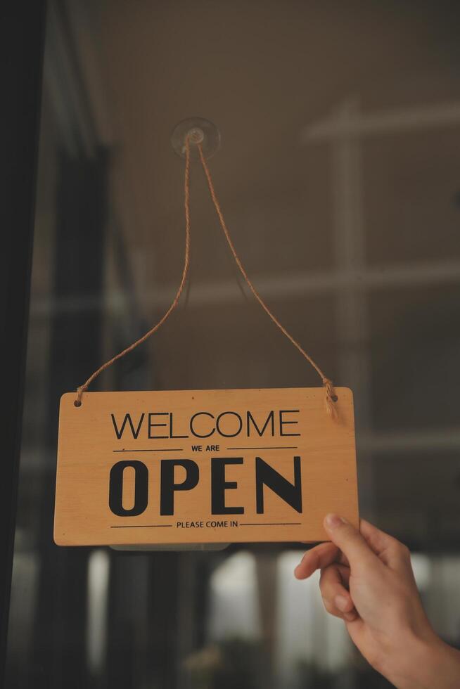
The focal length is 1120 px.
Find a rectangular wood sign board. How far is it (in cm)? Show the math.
Location: (202, 467)
Endpoints: (58, 474), (354, 459)
Size in pixels = √((354 - 58)² + (474 - 459)²) = 296 px
True size ≈ 21.8 cm
Distance from the camera = focal length × true size / size in pixels = 1120 × 21.8 / 296 = 82.5 cm
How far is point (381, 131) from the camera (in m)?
1.112
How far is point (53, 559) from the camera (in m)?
0.987
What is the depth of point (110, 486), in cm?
82.2
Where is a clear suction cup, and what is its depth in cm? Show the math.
Location: (196, 137)
Endpoints: (171, 136), (219, 138)
Size in pixels = √((219 - 171)² + (138 - 136)²) = 48 px
True size ≈ 4.8 cm
Distance from the camera = focal length × true size / size in pixels = 1120 × 4.8 / 48 = 112.0 cm
